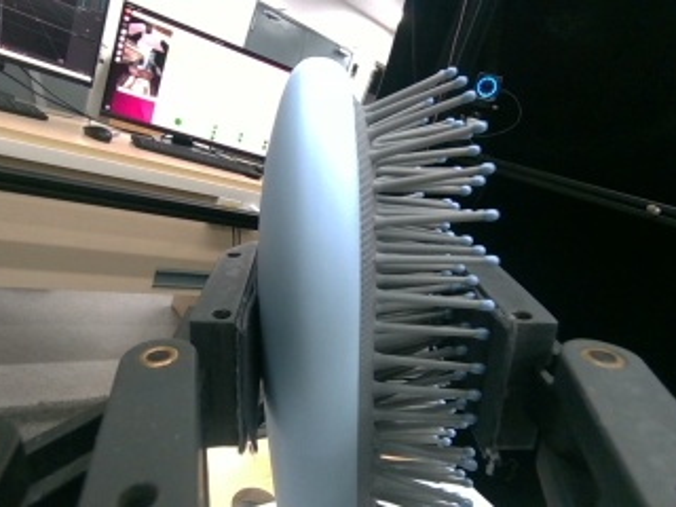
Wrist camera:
1. Which one is closer to the lens, the surface at x=541, y=106 or the surface at x=349, y=457, in this image?
the surface at x=349, y=457
2. Work out how far the surface at x=541, y=106 is from the surface at x=30, y=125. Measure in centimetres.
roughly 136.0 cm
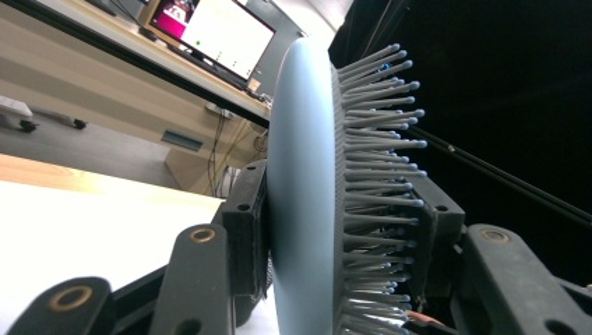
3. Which one is closer to the lens, the surface at x=489, y=261 or the surface at x=87, y=180, in this image?
the surface at x=489, y=261
4. Work out how far the surface at x=489, y=261 is from the surface at x=136, y=85. Measure in centimetres.
roughly 148.6 cm
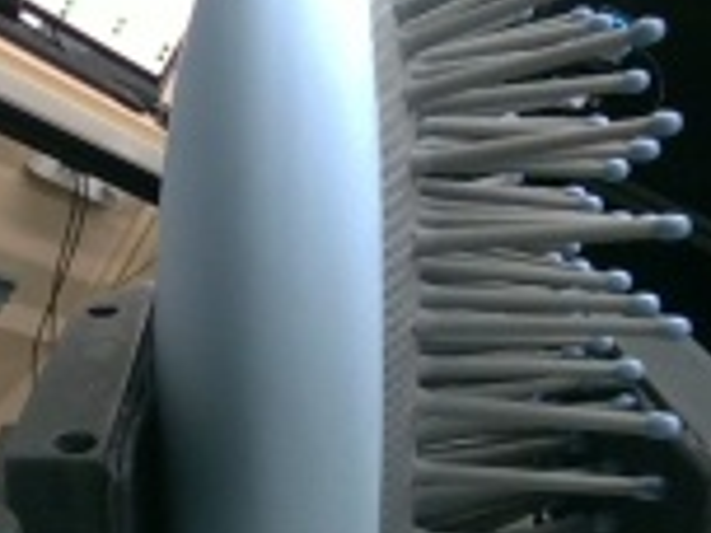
5. Which one is closer to the lens, the surface at x=58, y=147 or the surface at x=685, y=35, in this image?
the surface at x=58, y=147
6. Work out how far the surface at x=222, y=479 is from the surface at x=77, y=292. Measure in centimetres.
roughly 169.2 cm
